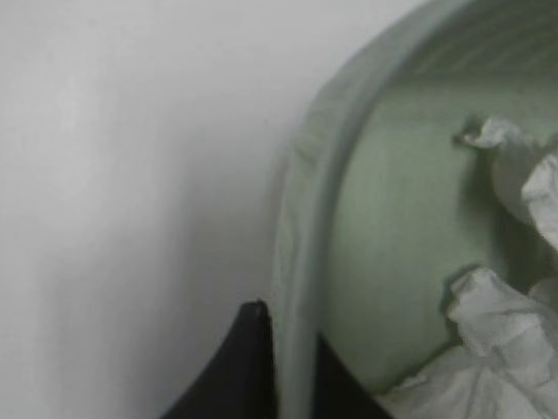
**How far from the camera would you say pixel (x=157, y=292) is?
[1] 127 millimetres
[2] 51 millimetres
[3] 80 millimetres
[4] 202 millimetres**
4

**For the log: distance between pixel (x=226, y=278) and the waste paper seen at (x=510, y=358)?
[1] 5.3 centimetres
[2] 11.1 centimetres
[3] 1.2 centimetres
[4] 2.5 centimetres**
2

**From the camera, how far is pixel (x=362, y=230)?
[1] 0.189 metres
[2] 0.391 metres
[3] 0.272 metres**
1

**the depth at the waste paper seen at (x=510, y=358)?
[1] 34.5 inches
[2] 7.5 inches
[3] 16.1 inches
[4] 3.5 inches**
2

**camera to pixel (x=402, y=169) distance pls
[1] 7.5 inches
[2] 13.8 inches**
1

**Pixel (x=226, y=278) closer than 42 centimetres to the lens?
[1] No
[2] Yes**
2

